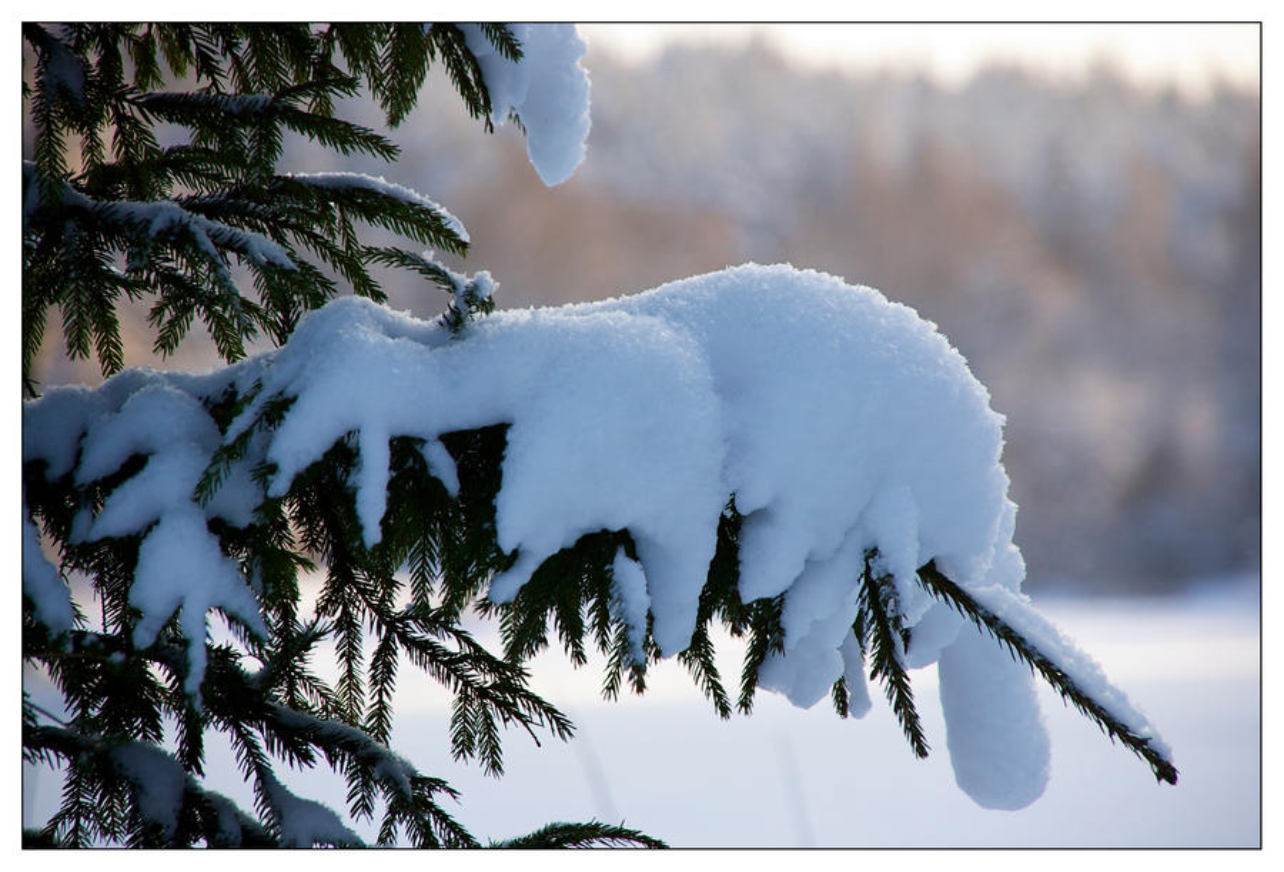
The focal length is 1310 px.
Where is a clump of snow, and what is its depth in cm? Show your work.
Location: (649, 470)
Endpoints: (50, 393), (1009, 530)
Span in pixels = √((1009 − 50)² + (530 − 393)²) = 969 px
Physical span ≈ 52.0 cm
Distance from the camera = focal length × physical span / span in pixels = 1310 × 52.0 / 969 = 70.3 cm
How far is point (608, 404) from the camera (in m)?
0.69
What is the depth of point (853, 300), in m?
0.74
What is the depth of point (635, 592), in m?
0.69
